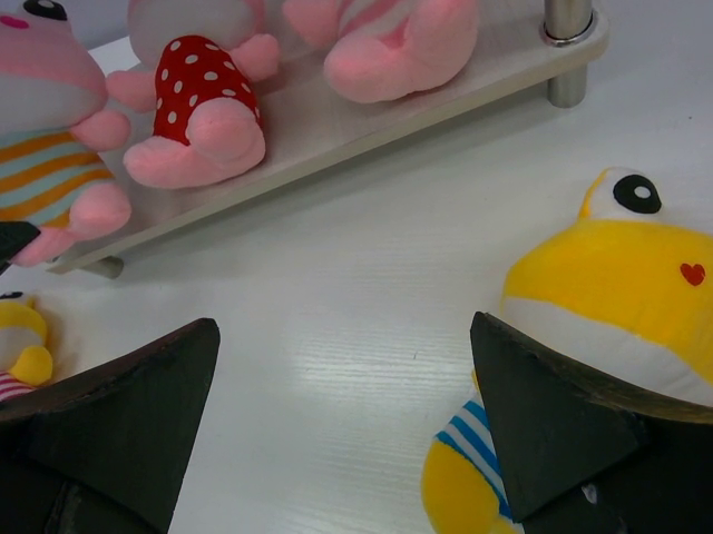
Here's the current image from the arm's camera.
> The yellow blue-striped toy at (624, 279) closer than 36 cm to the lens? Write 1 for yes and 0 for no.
1
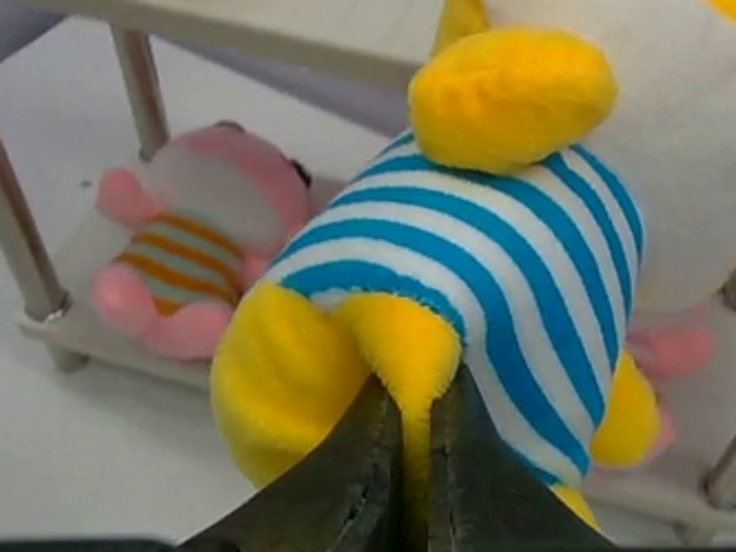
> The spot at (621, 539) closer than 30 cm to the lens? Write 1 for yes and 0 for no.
0
